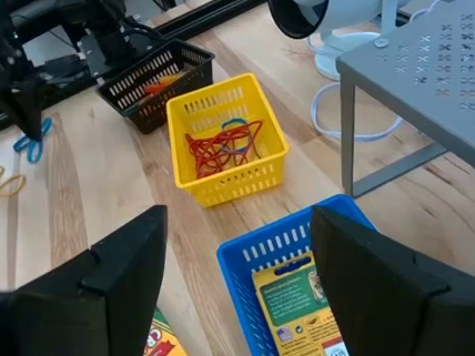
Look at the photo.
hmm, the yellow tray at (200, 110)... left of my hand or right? Left, no doubt.
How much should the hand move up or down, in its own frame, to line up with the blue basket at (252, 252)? Shift 0.119 m down.
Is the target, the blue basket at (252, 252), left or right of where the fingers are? I'm going with right.
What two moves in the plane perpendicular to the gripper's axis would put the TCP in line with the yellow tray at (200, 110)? Move the gripper 0.016 m left and 0.051 m down.
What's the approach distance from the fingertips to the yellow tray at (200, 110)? 0.360 m.
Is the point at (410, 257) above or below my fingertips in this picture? The point at (410, 257) appears below the fingertips in the picture.
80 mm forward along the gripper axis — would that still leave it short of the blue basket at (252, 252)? Yes.
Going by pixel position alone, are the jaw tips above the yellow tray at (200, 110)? No.
